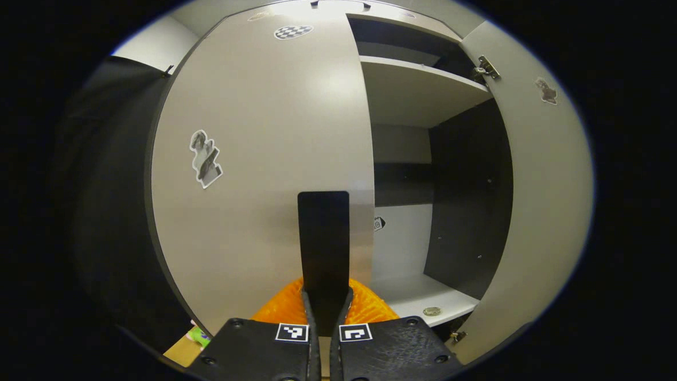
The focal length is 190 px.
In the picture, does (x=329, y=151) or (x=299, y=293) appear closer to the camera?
(x=299, y=293)

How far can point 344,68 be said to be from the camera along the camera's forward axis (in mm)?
147

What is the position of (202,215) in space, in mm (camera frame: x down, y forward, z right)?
(26, 137, -127)

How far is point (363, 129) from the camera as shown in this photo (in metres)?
0.15

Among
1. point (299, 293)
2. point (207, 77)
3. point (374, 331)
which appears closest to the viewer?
point (374, 331)

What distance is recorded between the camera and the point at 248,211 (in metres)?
0.14

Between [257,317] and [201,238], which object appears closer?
[257,317]

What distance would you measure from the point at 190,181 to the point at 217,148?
0.05 metres

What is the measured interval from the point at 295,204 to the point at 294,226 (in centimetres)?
2.1

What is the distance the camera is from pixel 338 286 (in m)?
0.11

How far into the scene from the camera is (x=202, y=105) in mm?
134

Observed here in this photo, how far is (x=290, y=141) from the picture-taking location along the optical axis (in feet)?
0.47

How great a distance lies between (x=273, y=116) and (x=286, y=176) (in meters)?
0.06

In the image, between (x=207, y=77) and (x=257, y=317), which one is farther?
(x=207, y=77)

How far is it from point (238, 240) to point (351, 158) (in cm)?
12.8

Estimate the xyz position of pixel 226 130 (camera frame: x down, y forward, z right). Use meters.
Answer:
(-0.064, 0.138, -0.101)

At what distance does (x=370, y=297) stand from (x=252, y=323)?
0.243ft

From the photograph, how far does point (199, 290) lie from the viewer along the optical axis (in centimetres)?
13.6

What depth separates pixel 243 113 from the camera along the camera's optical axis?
139mm

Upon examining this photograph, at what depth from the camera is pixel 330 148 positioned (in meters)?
0.15

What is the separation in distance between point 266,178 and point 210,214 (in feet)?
0.22

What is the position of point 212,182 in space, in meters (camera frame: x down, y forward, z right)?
(-0.010, 0.138, -0.113)

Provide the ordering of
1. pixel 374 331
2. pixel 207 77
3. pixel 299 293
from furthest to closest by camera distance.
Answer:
pixel 207 77, pixel 299 293, pixel 374 331
